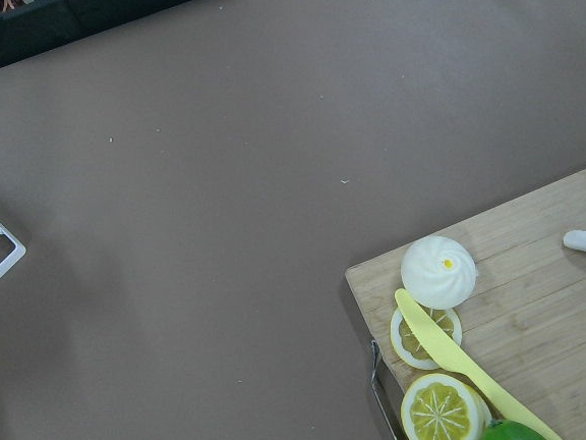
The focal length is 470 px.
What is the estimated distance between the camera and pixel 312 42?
1.642 ft

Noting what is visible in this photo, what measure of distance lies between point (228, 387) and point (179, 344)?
0.182ft

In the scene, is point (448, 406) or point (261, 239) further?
point (261, 239)

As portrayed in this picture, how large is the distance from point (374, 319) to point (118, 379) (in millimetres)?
220

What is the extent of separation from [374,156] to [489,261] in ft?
0.466

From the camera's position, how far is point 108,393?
0.395 m

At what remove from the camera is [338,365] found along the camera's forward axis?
15.58 inches

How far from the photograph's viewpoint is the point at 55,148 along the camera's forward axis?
47.0 centimetres

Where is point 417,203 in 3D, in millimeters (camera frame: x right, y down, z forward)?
(116, -16, 439)

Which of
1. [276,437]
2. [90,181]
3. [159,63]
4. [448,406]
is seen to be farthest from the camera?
[159,63]

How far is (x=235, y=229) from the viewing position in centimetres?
43.7

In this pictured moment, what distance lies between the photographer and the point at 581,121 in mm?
461

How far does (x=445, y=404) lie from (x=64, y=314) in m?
0.325

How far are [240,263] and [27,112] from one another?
0.274m

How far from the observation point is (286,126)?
470 millimetres

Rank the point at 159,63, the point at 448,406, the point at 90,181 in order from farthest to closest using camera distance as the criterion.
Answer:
1. the point at 159,63
2. the point at 90,181
3. the point at 448,406

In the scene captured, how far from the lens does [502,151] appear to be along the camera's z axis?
45.3cm

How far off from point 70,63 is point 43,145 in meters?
0.097

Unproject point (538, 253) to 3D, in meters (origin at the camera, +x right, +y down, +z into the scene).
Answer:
(0.212, 0.029, 0.406)

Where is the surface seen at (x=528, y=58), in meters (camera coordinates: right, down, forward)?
(0.244, -0.167, 0.485)

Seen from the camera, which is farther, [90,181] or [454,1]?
[454,1]

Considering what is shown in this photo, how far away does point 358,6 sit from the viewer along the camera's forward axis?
0.513 m

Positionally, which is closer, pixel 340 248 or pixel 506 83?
pixel 340 248
